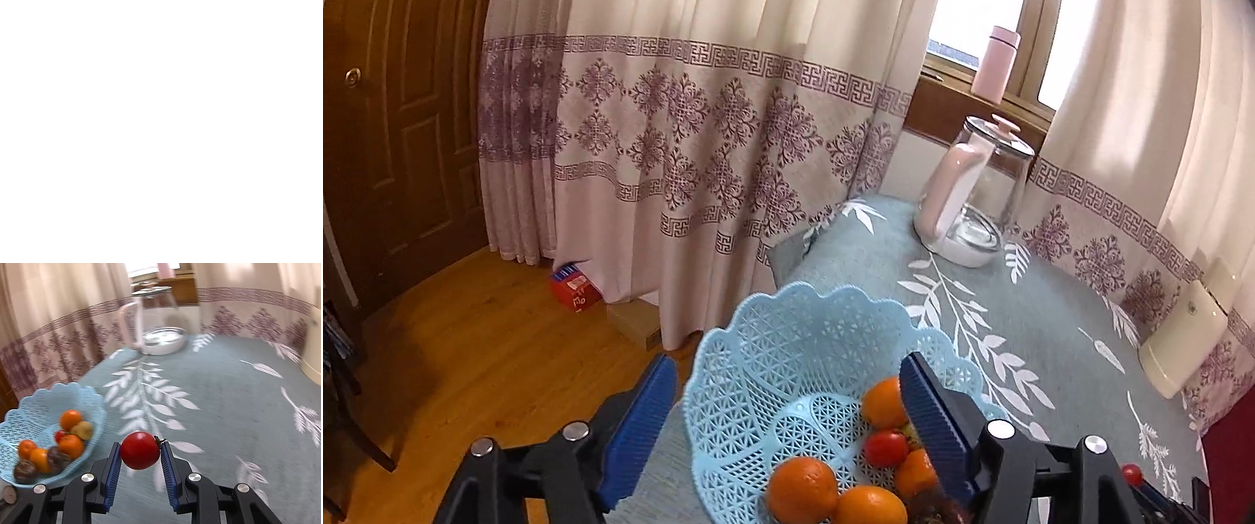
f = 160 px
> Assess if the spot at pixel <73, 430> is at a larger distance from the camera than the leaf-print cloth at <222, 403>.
no
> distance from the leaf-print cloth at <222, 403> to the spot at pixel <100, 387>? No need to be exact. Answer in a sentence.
The leaf-print cloth at <222, 403> and the spot at pixel <100, 387> are 258 millimetres apart.
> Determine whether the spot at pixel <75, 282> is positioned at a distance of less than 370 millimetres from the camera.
no
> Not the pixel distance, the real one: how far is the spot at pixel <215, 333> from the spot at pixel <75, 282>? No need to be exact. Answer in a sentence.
The Euclidean distance from the spot at pixel <215, 333> to the spot at pixel <75, 282> measures 646 millimetres.
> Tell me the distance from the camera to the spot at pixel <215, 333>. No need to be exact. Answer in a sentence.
The range from the camera to the spot at pixel <215, 333> is 536 millimetres.
